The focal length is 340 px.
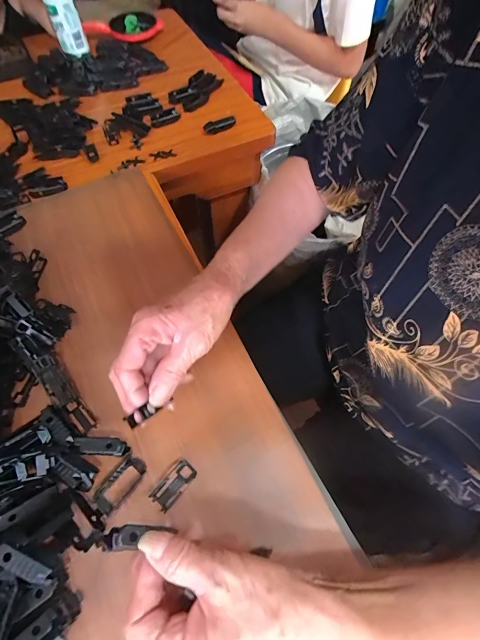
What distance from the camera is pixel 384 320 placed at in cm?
30.9

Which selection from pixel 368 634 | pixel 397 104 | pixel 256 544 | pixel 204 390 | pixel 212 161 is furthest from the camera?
pixel 212 161

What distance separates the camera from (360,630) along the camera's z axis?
198 mm

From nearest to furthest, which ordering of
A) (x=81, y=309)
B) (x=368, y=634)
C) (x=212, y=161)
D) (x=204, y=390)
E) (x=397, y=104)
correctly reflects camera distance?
(x=368, y=634)
(x=397, y=104)
(x=204, y=390)
(x=81, y=309)
(x=212, y=161)

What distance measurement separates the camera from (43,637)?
0.818 ft

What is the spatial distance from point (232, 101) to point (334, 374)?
489mm

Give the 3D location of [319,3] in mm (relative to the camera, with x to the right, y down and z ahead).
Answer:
(167, -668, 678)

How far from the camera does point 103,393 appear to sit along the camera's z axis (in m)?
0.347

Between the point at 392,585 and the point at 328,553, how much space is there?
66mm

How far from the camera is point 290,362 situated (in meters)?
0.526

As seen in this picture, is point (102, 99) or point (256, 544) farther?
point (102, 99)

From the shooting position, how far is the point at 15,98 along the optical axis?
0.545 meters

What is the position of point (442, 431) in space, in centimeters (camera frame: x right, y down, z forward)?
(18.2, 10.0, 31.5)

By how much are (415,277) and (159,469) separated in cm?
27.1

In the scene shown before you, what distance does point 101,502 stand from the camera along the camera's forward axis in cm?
30.1

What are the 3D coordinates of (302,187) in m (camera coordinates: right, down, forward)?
(0.066, -0.141, 0.352)

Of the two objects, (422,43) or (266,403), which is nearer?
(422,43)

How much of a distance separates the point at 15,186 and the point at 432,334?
522mm

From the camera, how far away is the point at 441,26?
0.668ft

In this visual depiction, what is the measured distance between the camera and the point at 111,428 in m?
0.330

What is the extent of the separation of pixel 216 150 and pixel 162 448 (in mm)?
426

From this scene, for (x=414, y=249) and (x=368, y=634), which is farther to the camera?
(x=414, y=249)

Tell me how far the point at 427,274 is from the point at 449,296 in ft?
0.072
